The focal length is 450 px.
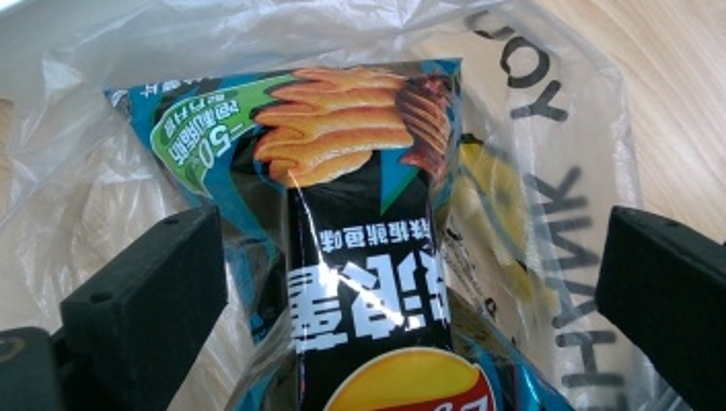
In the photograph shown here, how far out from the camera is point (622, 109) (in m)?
0.197

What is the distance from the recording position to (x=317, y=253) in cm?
12.9

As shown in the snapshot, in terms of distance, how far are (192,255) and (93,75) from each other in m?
0.134

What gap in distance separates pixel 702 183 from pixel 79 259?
1.214 ft

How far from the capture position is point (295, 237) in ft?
0.431

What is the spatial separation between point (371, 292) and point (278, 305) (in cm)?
6.2

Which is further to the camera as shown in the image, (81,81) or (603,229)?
(603,229)

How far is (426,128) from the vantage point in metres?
0.166

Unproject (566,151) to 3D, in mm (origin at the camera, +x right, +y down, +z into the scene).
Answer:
(100, -27, 216)

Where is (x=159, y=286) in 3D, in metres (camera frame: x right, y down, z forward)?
(-0.033, 0.013, 0.072)

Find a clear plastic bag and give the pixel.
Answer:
(556, 118)

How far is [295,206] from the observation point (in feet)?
0.437

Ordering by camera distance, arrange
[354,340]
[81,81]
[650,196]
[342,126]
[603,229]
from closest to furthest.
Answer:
[354,340], [342,126], [81,81], [603,229], [650,196]

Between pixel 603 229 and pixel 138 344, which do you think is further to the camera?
pixel 603 229

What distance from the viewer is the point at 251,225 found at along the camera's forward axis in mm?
173

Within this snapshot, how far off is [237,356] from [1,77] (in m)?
0.153

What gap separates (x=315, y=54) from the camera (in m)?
0.184

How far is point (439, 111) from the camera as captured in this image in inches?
7.08
